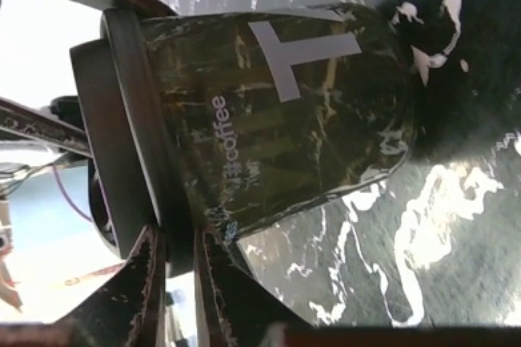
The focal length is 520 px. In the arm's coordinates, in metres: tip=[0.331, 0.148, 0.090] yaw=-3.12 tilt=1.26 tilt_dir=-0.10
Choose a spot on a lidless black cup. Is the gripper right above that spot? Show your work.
Lidless black cup: pixel (265, 115)
Going straight down, the gripper lands at: (289, 203)
Offset right in the picture ≈ -0.010 m
Offset up in the picture ≈ 0.028 m
Picture right, in the arm's axes = (cos(yaw), sin(yaw)) = (cos(-3.12), sin(-3.12)) = (-1.000, -0.022)
Picture up, in the arm's axes = (-sin(yaw), cos(yaw)) = (0.022, -1.000)
Move = offset right · picture right + offset up · picture up = -0.010 · (-1.000, -0.022) + 0.028 · (0.022, -1.000) = (0.011, -0.028) m
New position = tip + move = (0.331, 0.148) + (0.011, -0.028) = (0.342, 0.120) m
Distance to move = √(0.011² + (-0.028)²) = 0.030 m
Lined up (within 0.02 m)? 0.030 ≥ 0.02, so no
